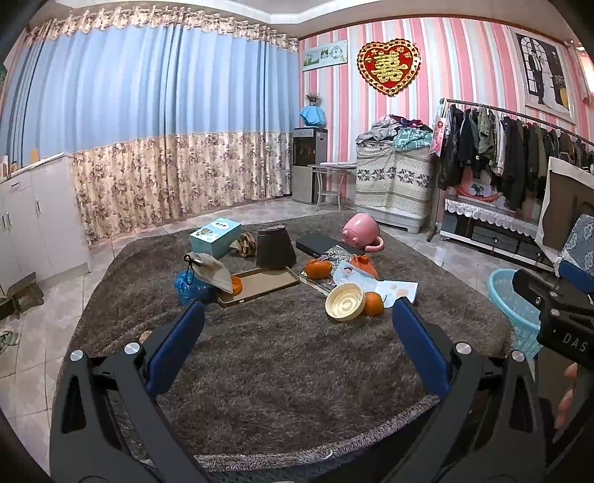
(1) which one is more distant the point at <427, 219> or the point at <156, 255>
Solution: Looks like the point at <427, 219>.
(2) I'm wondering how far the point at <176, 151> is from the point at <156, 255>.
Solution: I'd say 2.06 meters.
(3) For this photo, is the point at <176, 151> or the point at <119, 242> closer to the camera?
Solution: The closer one is the point at <119, 242>.
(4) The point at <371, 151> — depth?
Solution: Roughly 2.08 meters.
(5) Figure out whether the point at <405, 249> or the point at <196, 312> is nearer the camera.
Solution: The point at <196, 312> is the nearer one.
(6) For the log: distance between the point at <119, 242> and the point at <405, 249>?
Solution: About 2.33 meters apart.
